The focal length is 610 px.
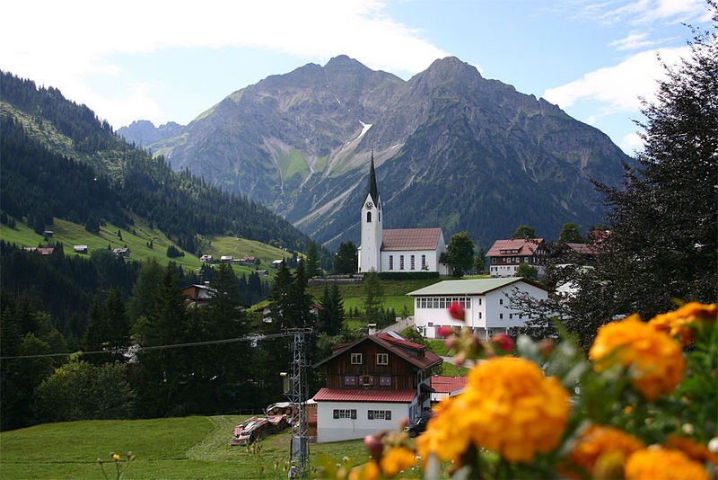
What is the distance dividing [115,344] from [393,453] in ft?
225

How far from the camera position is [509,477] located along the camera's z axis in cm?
224

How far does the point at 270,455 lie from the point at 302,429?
21.6 feet

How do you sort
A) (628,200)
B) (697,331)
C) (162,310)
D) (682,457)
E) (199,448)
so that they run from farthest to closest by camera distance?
(162,310)
(199,448)
(628,200)
(697,331)
(682,457)

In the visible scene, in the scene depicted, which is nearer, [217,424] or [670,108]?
[670,108]

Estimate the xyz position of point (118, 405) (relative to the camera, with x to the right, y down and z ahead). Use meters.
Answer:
(-20.83, 14.31, 52.62)

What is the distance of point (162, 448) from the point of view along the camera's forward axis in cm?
3859

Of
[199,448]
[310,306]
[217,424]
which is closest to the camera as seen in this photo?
[199,448]

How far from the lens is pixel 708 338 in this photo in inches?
119

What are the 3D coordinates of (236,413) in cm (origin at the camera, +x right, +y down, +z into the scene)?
(-1119, 1578, 5559)

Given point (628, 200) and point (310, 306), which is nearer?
point (628, 200)

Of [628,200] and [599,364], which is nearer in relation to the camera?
[599,364]

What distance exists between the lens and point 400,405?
41.7m

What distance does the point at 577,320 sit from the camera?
17.4m

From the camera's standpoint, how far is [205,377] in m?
56.9

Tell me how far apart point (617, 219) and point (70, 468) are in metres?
31.0

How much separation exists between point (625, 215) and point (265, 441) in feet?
96.1

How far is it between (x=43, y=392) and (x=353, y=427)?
27.4 m

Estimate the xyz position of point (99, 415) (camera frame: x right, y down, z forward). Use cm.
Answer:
(-2196, 1483, 5147)

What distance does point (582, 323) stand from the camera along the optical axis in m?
17.2

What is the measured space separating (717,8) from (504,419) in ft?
58.4

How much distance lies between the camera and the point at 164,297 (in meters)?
60.3

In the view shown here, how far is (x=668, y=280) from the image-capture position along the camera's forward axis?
15.9 meters
